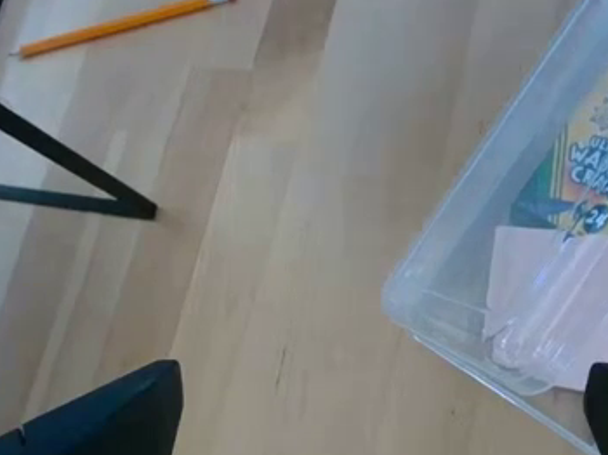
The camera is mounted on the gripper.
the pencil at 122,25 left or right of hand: Left
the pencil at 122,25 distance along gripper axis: 0.367 m
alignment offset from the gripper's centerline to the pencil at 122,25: 0.167 m left, 0.105 m up
